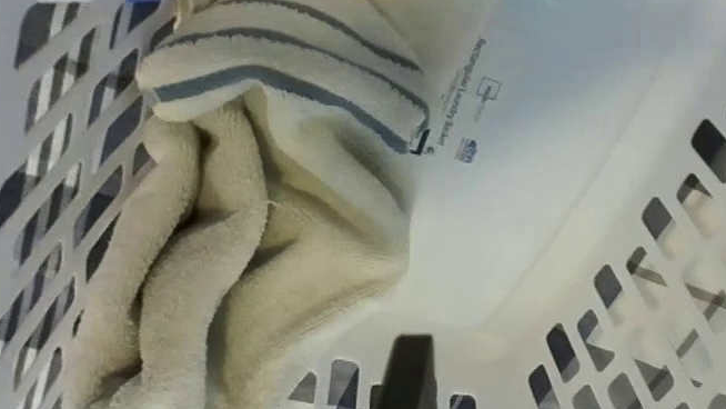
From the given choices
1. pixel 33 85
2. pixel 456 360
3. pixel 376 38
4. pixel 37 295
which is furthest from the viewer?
pixel 456 360

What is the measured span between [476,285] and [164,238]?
248mm

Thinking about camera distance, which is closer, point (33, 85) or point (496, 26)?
point (33, 85)

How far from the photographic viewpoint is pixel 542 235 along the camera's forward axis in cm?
55.4

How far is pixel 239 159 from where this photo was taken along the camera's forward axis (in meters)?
0.42

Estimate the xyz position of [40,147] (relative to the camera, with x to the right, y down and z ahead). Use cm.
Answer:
(-11.2, -1.9, 31.6)

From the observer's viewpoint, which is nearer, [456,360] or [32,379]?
[32,379]

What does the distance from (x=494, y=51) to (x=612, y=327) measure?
0.20m

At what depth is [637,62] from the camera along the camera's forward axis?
48.5cm

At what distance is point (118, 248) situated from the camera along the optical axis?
1.326ft

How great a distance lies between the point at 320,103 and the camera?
40.1cm

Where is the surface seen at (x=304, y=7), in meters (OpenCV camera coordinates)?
(-0.027, -0.096, 0.416)

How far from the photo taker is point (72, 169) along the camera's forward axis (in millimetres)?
355

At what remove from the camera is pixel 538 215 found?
0.55 m

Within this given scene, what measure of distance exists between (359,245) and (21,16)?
199mm

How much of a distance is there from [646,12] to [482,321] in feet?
0.82

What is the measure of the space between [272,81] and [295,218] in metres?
0.07

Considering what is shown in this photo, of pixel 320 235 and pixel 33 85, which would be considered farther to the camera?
pixel 320 235

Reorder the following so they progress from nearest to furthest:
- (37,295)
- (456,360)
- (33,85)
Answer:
(33,85) → (37,295) → (456,360)

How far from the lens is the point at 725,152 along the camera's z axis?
460 millimetres

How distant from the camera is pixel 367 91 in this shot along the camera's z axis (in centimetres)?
40.5

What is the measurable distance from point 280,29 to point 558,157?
209mm

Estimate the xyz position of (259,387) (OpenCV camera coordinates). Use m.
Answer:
(-0.051, 0.092, 0.416)
